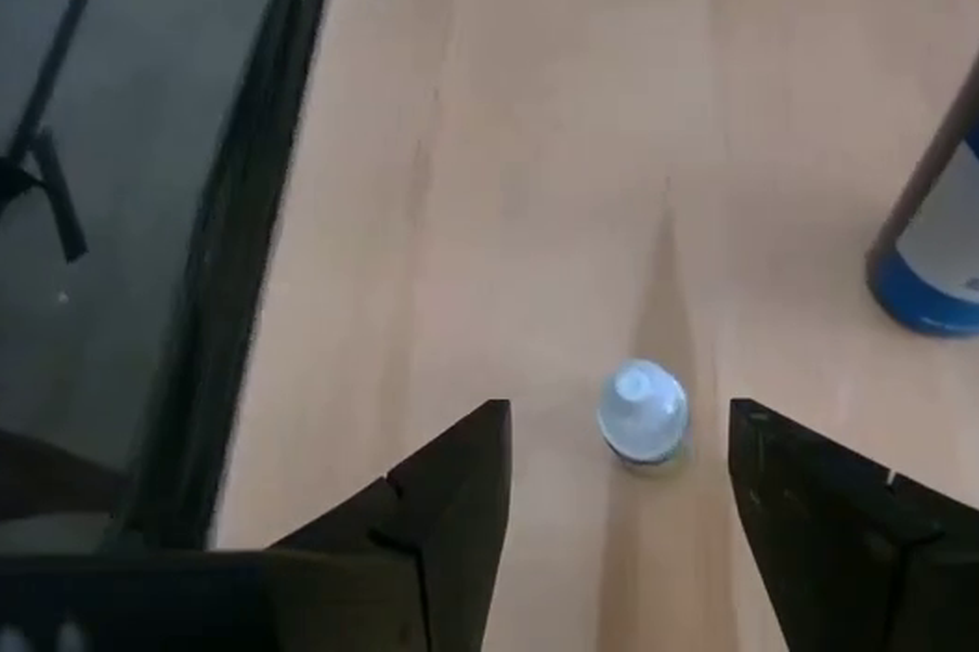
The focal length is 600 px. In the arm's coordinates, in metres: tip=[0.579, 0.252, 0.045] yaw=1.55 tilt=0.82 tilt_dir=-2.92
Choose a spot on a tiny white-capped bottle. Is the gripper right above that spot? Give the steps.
Tiny white-capped bottle: pixel (641, 415)
Spot straight below the gripper: (628, 422)
Gap right in the picture ≈ 0.002 m
Gap up in the picture ≈ 0.001 m
Picture right, in the arm's axes = (cos(yaw), sin(yaw)) = (cos(1.55), sin(1.55)) = (0.021, 1.000)
Picture up, in the arm's axes = (-sin(yaw), cos(yaw)) = (-1.000, 0.021)
Move = gap right × picture right + gap up × picture up = 0.002 × (0.021, 1.000) + 0.001 × (-1.000, 0.021) = (-0.001, 0.002) m
Goal = tip + move = (0.579, 0.252) + (-0.001, 0.002) = (0.578, 0.254) m
Distance to move = √((-0.001)² + 0.002²) = 0.002 m
Lined up (within 0.02 m)? 0.002 < 0.02, so yes
